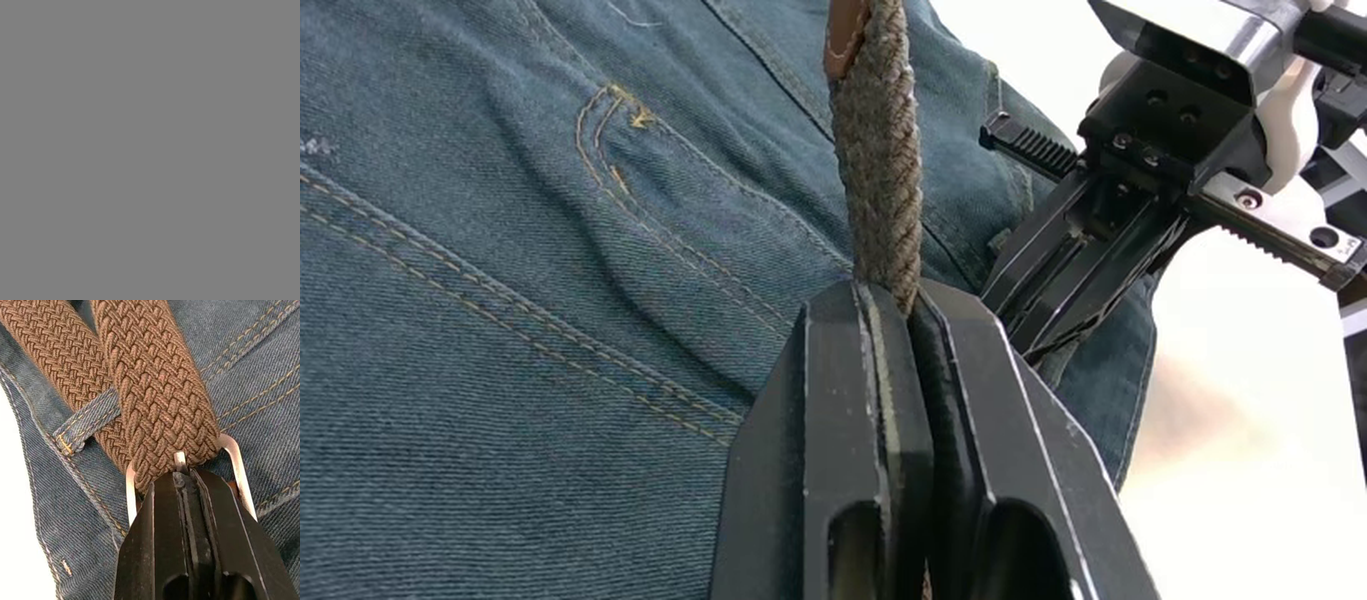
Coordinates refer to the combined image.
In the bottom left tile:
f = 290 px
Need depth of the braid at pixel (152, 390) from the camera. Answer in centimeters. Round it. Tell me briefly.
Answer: About 9 centimetres.
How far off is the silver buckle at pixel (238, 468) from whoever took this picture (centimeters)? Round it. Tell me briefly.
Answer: It's roughly 9 centimetres from the lens.
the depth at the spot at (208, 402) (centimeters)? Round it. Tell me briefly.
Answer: 10 centimetres, roughly.
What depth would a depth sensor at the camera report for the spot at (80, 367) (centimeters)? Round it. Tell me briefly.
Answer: The depth is 12 centimetres.
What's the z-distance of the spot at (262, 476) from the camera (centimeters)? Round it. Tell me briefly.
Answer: The camera is 9 centimetres from the spot at (262, 476).
